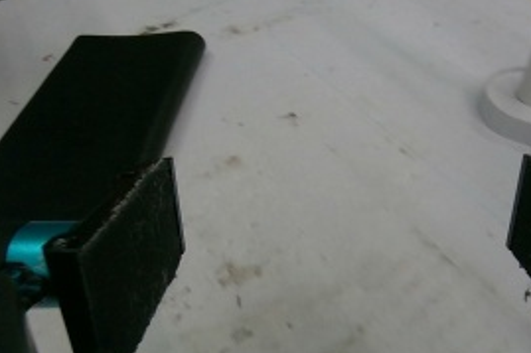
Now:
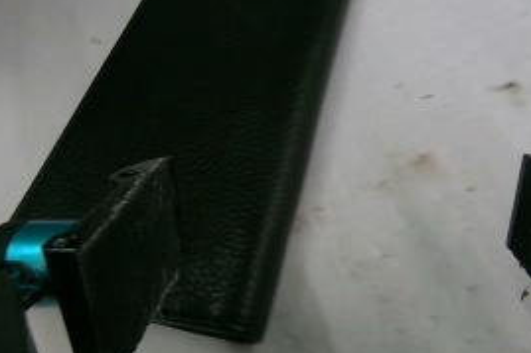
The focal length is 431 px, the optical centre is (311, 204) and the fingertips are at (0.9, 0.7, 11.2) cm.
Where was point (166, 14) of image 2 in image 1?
[66, 82]
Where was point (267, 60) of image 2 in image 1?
[134, 105]
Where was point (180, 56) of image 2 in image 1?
[74, 106]
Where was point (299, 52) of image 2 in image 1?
[154, 100]
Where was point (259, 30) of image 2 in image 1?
[130, 89]
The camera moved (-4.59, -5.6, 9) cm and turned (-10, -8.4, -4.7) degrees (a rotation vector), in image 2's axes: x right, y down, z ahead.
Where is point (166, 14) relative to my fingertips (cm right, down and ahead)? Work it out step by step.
Match in image 1: (66, 82)
Lens distortion: small
Corrected for the turn = (66, 82) rotated by (10, 8.4, 4.7) degrees = (144, -10)
Disparity in y = -10 - 14 = -24 px
Pixels from centre = -10 - 204 = -214 px
Depth = (focal length * move down - pixels from centre * move ahead) / disparity = (431 * (-5.6) - (-214) * 9) / (-24) = (-2413.6 - (-1926)) / (-24) = -487.6 / (-24) = 20.3 cm
Right of the camera = (x - centre x) * depth / focal length = (166 - 311) * 20.3 / 431 = -6.8 cm
Down from the camera = (y - centre y) * depth / focal length = (14 - 204) * 20.3 / 431 = -8.9 cm
Offset = (right, down, depth) - fingertips = (-6.8, -8.9, 20.3) - (0.9, 0.7, 11.2) = (-7.7, -9.6, 9.1) cm
Would closing now pinch that exact spot? no
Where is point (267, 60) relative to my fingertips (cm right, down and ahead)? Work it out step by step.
Match in image 1: (134, 105)
Lens distortion: small
Corrected for the turn = (134, 105) rotated by (10, 8.4, 4.7) degrees = (208, 16)
Disparity in x = 208 - 267 = -59 px
Pixels from centre = 208 - 311 = -103 px
Depth = (focal length * move right - pixels from centre * move ahead) / disparity = (431 * (-4.59) - (-103) * 9) / (-59) = (-1978.29 - (-927)) / (-59) = -1051.29 / (-59) = 17.8 cm
Right of the camera = (x - centre x) * depth / focal length = (267 - 311) * 17.8 / 431 = -1.8 cm
Down from the camera = (y - centre y) * depth / focal length = (60 - 204) * 17.8 / 431 = -5.9 cm
Offset = (right, down, depth) - fingertips = (-1.8, -5.9, 17.8) - (0.9, 0.7, 11.2) = (-2.7, -6.6, 6.6) cm
Would closing now pinch that exact spot? no
